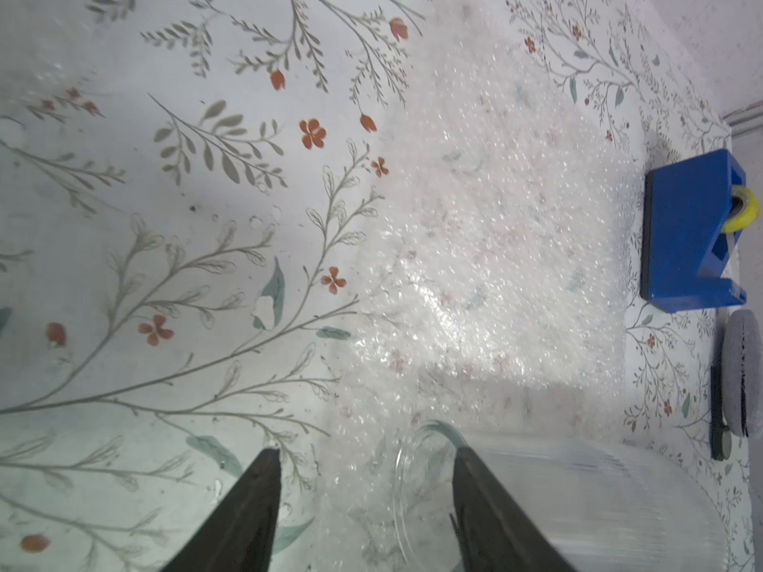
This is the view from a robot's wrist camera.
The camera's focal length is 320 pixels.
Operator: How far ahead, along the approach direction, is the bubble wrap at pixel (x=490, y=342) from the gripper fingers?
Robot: 12.1 cm
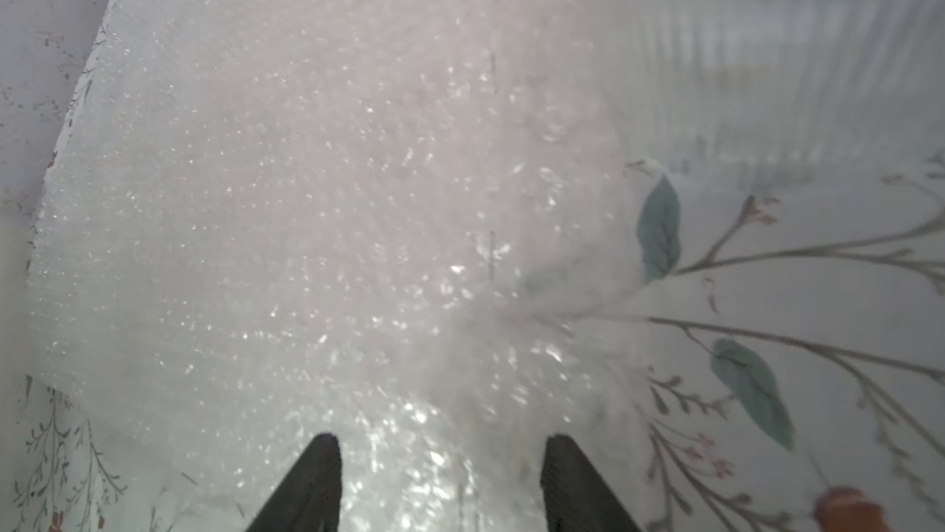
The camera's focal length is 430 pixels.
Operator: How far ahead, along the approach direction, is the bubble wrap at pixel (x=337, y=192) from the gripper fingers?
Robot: 11.4 cm
